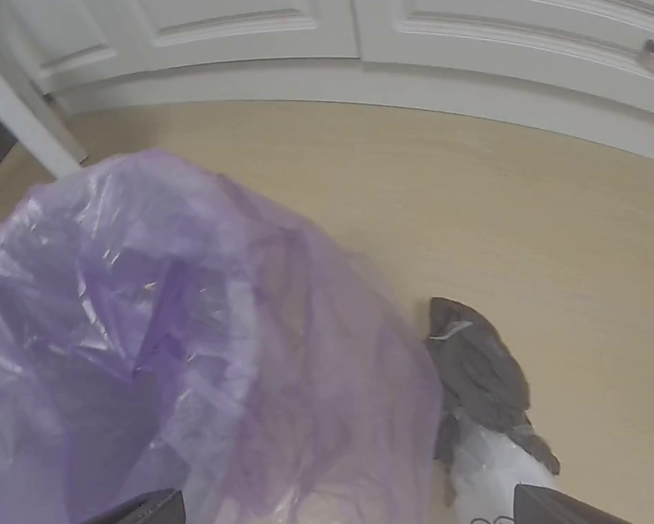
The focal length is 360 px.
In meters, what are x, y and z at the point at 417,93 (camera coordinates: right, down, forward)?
(0.129, -0.248, 0.501)

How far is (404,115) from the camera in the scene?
524 millimetres

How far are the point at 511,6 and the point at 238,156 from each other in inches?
16.33

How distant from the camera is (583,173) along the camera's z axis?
0.415m

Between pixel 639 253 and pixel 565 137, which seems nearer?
pixel 639 253

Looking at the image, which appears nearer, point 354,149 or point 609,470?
point 609,470

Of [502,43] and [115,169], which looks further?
[502,43]

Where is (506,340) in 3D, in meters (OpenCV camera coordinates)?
(0.178, 0.074, 0.326)

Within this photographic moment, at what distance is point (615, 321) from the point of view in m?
0.310

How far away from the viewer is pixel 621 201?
38.3 cm

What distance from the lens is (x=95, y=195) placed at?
0.177 m

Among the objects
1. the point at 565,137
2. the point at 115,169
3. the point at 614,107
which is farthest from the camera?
the point at 565,137

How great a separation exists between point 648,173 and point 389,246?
0.395m

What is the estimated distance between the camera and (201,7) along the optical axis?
466mm

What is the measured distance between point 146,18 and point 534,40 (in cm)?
56.2

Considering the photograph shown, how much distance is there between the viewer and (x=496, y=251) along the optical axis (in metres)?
0.380

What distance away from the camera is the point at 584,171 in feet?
1.367

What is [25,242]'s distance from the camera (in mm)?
192

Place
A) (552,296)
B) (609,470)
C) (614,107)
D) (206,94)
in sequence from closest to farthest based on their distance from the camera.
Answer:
(609,470) < (552,296) < (614,107) < (206,94)

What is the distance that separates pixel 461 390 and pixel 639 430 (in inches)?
9.07

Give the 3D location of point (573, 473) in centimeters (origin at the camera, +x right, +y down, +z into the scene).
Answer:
(22.4, 18.4, 24.7)

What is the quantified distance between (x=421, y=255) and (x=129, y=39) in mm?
610

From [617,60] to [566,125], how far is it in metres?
0.122
